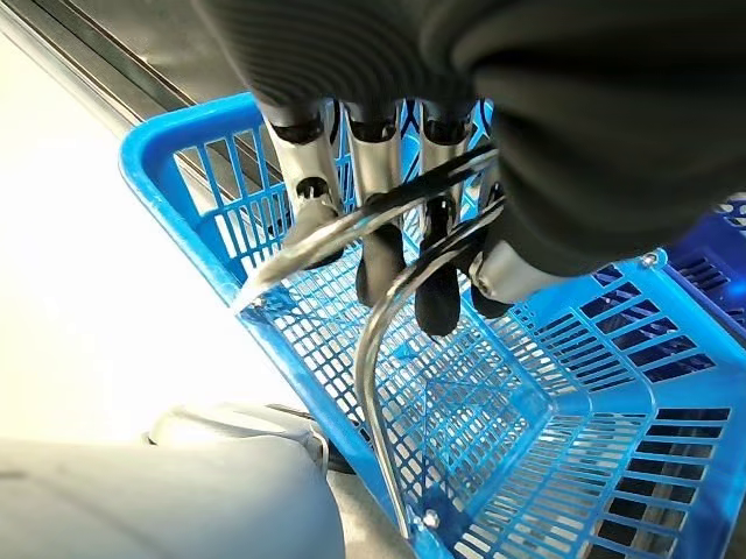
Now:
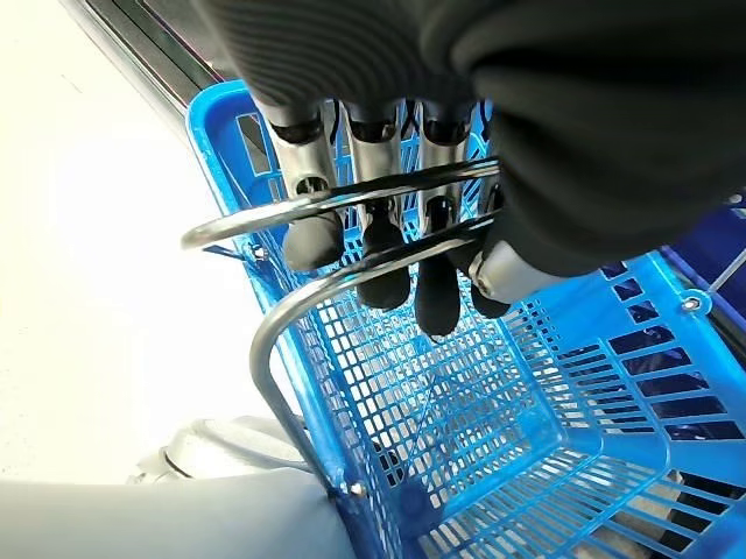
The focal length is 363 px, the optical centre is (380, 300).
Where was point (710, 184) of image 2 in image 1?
on the gripper
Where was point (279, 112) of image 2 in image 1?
on the gripper
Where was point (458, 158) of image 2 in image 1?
on the gripper
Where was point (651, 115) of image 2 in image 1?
on the gripper
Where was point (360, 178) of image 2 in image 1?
on the gripper
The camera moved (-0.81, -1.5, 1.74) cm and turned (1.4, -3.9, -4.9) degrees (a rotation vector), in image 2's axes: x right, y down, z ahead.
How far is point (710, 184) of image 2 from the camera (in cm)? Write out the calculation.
In image 1: it moves with the camera, so can't triangulate
Depth ≈ 5.5 cm
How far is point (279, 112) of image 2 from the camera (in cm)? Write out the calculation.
In image 1: it moves with the camera, so can't triangulate
Depth ≈ 9.0 cm
